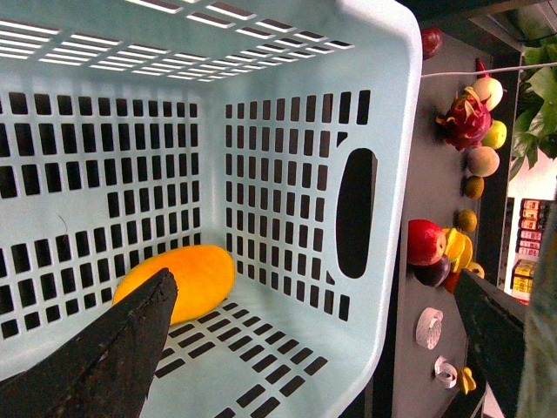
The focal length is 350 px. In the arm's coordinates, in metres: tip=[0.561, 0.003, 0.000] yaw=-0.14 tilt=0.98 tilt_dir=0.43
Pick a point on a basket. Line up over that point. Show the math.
Basket: at (242, 126)
Where the gripper would land: (26, 220)
Offset right in the picture ≈ 0.154 m
Offset up in the picture ≈ 0.086 m
Picture right, in the arm's axes = (cos(yaw), sin(yaw)) = (cos(-0.14), sin(-0.14)) = (0.990, -0.140)
Picture up, in the arm's axes = (-sin(yaw), cos(yaw)) = (0.140, 0.990)
Move = offset right × picture right + offset up × picture up = 0.154 × (0.990, -0.140) + 0.086 × (0.140, 0.990) = (0.164, 0.064) m
Target = tip + move = (0.561, 0.003) + (0.164, 0.064) = (0.725, 0.067) m
Length of the move = √(0.164² + 0.064²) = 0.176 m
Lined up before the move (within 0.02 m)? 0.176 ≥ 0.02, so no
